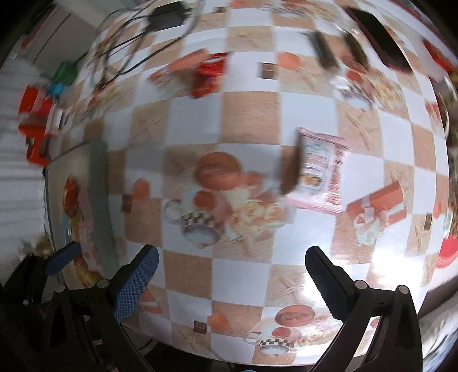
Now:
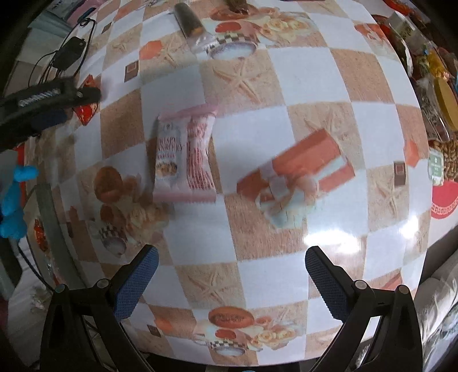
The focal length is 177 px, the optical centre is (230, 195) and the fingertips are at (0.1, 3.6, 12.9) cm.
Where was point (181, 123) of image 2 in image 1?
[329, 147]
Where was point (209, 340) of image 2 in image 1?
[262, 339]
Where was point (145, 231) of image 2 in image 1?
[254, 228]
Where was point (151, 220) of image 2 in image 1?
[266, 219]
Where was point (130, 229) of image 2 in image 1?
[234, 222]
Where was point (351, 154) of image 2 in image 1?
[407, 202]
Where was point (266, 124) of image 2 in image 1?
[371, 168]
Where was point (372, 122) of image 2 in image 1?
[421, 183]
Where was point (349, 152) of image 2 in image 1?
[407, 200]
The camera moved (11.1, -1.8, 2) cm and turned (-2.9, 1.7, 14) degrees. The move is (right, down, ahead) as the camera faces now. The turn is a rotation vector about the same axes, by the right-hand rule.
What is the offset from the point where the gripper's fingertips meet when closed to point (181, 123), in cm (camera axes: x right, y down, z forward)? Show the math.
In image 1: (329, 147)
Lens distortion: too large to triangulate
Depth ≈ 13.9 cm
Right of the camera ≈ -4.2 cm
Down from the camera ≈ -6.2 cm
From the fingertips = (right, down, depth) - fingertips = (-4.2, -6.2, 13.9) - (0.1, 3.6, 12.9) = (-4.3, -9.8, 1.0) cm
Between the fingers? no
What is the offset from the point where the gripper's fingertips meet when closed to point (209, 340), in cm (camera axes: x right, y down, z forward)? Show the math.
In image 1: (262, 339)
Lens distortion: too large to triangulate
Depth ≈ 17.9 cm
Right of the camera ≈ -2.8 cm
Down from the camera ≈ 19.8 cm
From the fingertips = (right, down, depth) - fingertips = (-2.8, 19.8, 17.9) - (0.1, 3.6, 12.9) = (-2.9, 16.2, 5.0) cm
Between the fingers? no
